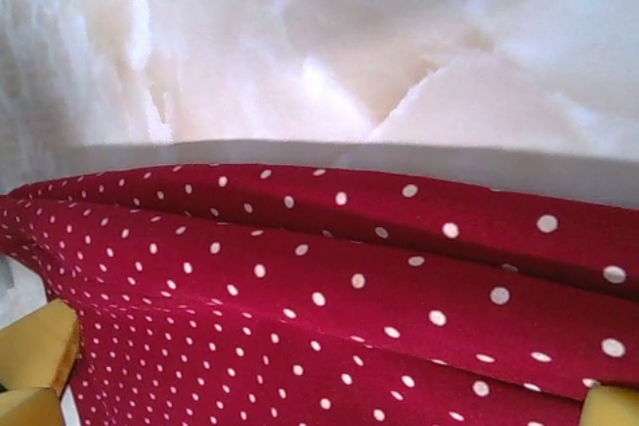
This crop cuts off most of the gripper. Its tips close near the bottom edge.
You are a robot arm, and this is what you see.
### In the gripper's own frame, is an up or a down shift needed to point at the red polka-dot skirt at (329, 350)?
Down.

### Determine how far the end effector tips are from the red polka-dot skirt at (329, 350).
4.8cm.

